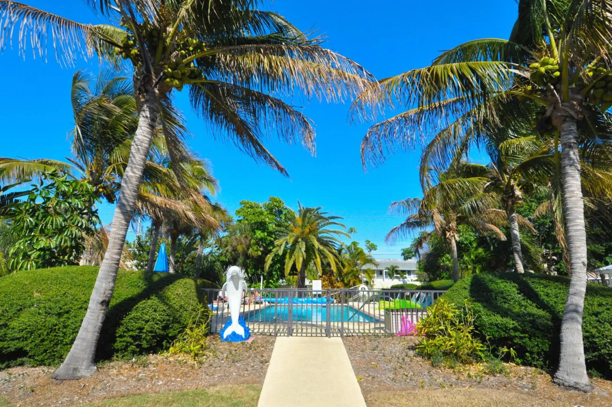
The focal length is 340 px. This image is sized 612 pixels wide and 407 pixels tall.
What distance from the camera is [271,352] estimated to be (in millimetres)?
7408

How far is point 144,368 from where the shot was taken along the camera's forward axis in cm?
594

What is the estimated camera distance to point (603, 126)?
664 centimetres

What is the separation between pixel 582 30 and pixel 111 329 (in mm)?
9163

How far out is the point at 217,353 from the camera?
701cm

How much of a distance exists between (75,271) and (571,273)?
8.98 meters

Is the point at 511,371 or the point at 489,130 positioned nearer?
the point at 511,371

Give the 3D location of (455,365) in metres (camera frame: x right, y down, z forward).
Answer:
(2.72, 2.94, 6.09)

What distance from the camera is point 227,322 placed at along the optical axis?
873cm

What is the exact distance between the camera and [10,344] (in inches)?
223

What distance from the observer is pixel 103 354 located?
6169 millimetres

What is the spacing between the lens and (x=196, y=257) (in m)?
30.4

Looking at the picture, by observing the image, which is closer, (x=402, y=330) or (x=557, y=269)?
(x=402, y=330)

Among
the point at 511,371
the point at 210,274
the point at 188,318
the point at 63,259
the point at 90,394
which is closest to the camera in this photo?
the point at 90,394

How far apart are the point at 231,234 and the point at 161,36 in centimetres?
2358

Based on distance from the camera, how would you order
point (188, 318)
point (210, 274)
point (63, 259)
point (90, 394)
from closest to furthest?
point (90, 394), point (188, 318), point (63, 259), point (210, 274)

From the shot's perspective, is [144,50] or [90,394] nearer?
[90,394]

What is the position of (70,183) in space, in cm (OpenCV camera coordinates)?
(-567, -47, 820)

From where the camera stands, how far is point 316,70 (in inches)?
244

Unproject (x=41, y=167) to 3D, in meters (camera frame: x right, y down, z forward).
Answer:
(-7.25, -0.98, 9.34)

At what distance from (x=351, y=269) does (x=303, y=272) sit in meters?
5.89

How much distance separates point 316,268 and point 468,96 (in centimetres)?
2213

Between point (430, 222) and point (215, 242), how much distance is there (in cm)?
1761
